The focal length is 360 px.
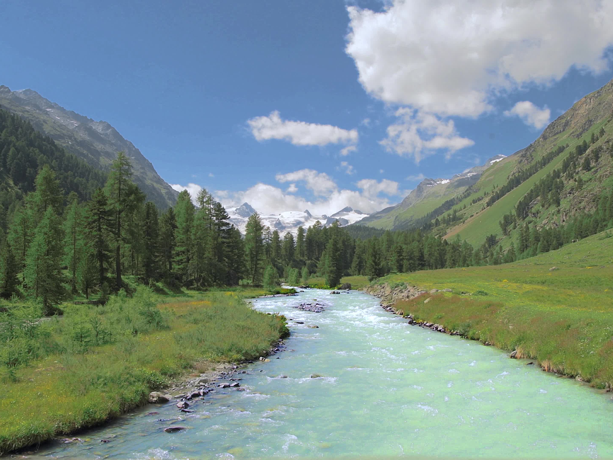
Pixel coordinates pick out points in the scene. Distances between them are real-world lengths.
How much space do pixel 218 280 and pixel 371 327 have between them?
48.2 metres

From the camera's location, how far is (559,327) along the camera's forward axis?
22.8 meters

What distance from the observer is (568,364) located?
757 inches

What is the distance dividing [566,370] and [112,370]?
74.8 ft

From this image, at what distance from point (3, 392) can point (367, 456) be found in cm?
1340

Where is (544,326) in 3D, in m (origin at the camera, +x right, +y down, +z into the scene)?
(15.93, 6.49, 23.98)

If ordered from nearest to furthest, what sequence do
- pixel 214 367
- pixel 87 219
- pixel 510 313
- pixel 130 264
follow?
pixel 214 367 → pixel 510 313 → pixel 87 219 → pixel 130 264

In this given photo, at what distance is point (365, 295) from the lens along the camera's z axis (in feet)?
257

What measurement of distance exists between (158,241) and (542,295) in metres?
60.6

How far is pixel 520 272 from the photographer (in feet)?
251

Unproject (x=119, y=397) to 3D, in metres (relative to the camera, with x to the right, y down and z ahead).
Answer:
(-7.55, 6.75, 14.69)

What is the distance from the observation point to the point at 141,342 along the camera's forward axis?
74.7ft

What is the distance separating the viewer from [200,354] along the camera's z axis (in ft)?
73.5

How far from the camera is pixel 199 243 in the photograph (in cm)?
6837

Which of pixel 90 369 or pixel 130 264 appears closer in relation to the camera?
pixel 90 369

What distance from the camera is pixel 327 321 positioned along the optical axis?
4018cm

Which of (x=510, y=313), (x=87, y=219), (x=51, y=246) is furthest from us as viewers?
(x=87, y=219)

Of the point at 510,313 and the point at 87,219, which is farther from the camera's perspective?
the point at 87,219

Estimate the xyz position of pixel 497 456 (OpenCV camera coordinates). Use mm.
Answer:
(5878, 6974, 11033)

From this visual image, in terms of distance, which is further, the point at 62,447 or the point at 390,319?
the point at 390,319

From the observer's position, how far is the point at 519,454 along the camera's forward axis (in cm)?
1115

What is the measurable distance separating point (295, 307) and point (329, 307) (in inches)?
198

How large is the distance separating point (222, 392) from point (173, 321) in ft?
51.8
